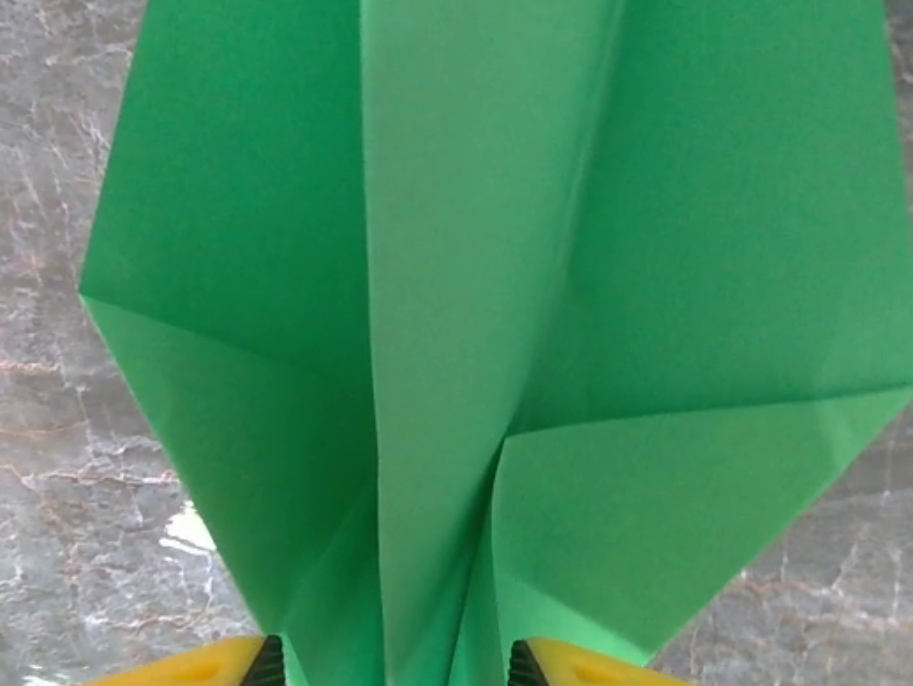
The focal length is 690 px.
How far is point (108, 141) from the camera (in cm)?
11.2
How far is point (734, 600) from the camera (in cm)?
11.2
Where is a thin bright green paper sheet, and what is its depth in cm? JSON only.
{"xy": [499, 298], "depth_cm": 8.3}
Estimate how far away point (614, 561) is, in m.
0.095
